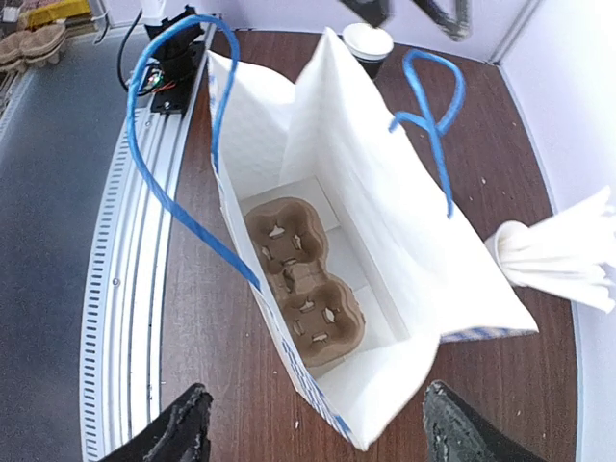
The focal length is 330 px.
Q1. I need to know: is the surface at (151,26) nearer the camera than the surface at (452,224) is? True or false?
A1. false

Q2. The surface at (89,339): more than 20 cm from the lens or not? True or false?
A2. true

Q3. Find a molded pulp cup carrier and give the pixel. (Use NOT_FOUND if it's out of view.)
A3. (303,290)

